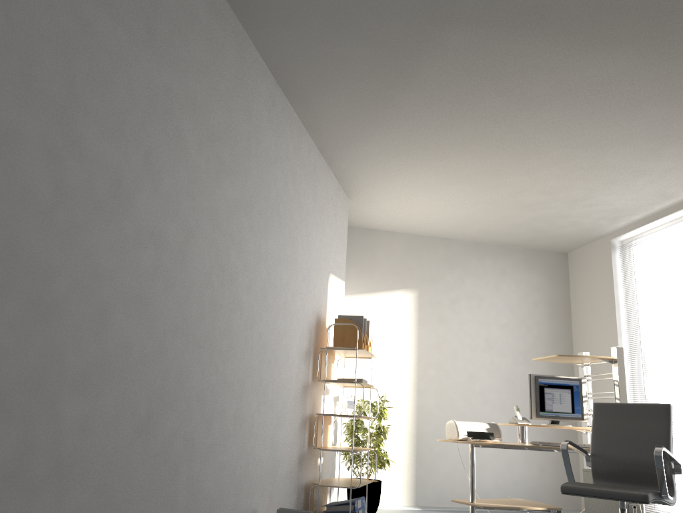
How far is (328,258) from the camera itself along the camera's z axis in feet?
17.0

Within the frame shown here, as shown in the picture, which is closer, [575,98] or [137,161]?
[137,161]

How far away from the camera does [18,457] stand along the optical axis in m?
1.75

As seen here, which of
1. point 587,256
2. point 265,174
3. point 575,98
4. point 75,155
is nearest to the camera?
point 75,155

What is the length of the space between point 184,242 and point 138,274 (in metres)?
0.40

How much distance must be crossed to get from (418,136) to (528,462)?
403cm

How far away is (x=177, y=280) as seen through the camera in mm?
2662

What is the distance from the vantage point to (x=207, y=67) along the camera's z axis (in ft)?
9.78

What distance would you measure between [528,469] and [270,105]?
4.96 metres

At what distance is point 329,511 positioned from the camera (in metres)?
4.38

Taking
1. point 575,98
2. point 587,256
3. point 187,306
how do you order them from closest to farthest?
point 187,306, point 575,98, point 587,256

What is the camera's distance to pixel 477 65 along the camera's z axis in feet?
12.0

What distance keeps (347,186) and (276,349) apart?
222 cm

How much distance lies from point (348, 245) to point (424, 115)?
104 inches

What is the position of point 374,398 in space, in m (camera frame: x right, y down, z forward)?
(0.35, 1.52, 6.33)

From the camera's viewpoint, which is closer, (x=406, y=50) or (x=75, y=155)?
(x=75, y=155)

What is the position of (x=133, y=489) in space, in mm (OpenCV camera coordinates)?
(-812, 905, 2304)

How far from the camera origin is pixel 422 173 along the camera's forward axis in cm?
526

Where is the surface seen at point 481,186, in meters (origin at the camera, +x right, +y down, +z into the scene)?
(1.30, -0.65, 5.47)

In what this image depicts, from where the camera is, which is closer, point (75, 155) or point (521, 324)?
point (75, 155)

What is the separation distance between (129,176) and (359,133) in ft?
8.42

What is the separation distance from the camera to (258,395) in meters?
3.56

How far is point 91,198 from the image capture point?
209 centimetres
